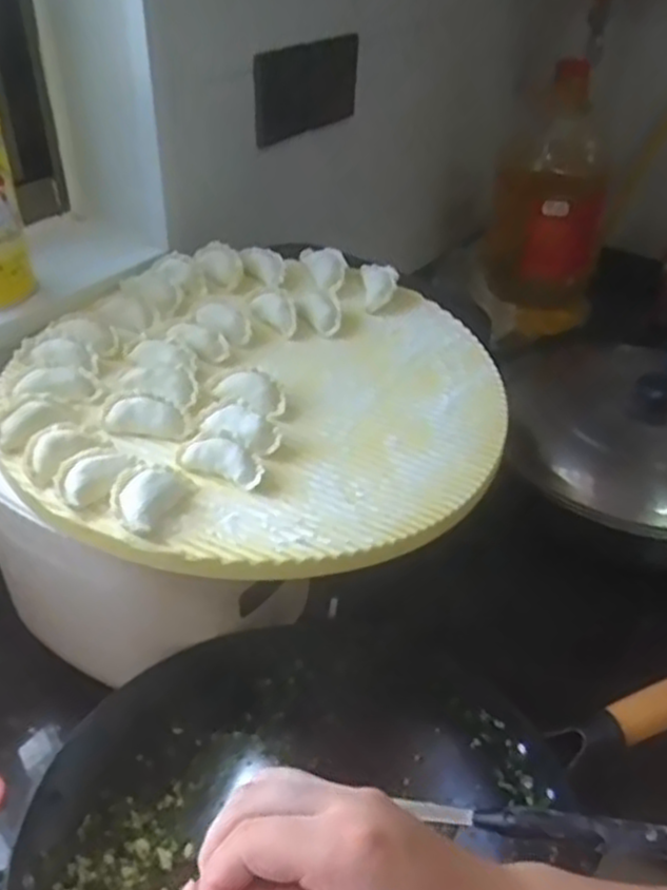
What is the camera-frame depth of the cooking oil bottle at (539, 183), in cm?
109.5
